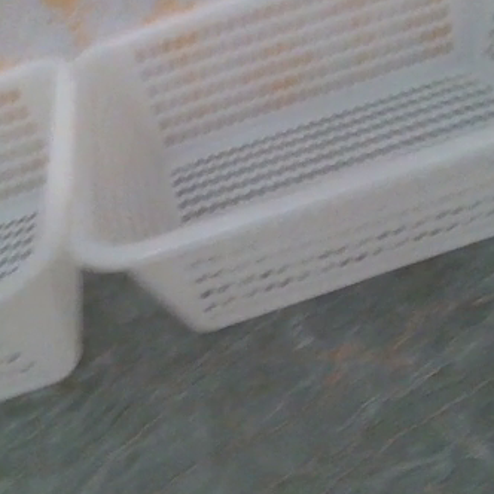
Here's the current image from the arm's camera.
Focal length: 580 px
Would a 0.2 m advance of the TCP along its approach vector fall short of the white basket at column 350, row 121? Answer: yes
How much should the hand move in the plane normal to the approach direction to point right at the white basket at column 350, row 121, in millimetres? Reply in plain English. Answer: In the tool frame, pointing the fingers straight at the white basket at column 350, row 121 calls for a shift of 97 mm right and 49 mm down.
